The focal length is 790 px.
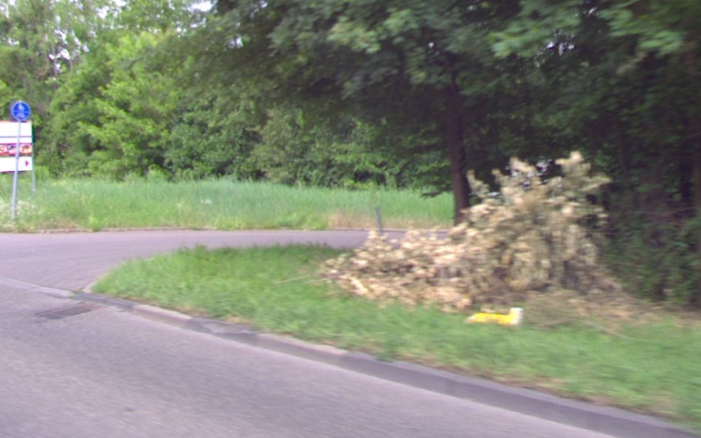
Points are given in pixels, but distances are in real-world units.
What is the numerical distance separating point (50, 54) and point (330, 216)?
43.7 metres

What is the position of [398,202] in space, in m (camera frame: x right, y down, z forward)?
(1.50, -0.53, 24.10)

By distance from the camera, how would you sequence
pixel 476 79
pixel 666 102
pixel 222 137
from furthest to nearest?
pixel 222 137 > pixel 476 79 > pixel 666 102

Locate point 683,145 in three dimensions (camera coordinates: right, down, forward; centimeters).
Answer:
(373, -80, 858)

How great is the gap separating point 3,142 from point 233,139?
47.0ft

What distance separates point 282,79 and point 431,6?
4316mm

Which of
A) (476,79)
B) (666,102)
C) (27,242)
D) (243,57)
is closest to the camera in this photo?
(666,102)

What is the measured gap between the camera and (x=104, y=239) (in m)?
16.6

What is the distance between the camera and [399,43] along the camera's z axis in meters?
8.59

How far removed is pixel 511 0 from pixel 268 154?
2653cm

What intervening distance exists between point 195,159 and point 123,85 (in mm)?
4999

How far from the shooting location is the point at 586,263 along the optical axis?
6991mm

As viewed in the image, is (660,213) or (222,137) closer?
(660,213)

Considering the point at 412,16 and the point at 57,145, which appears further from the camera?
the point at 57,145

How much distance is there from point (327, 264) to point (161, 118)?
32.9 meters

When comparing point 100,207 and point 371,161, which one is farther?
point 371,161

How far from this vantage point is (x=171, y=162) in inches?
1604

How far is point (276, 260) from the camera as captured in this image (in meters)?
10.3

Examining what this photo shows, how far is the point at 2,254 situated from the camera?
13179 millimetres

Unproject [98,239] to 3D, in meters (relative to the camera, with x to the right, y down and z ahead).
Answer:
(-5.12, 0.37, 16.51)

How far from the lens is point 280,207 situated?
70.2 ft

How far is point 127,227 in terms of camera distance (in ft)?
63.6

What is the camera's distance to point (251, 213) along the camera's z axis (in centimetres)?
2097
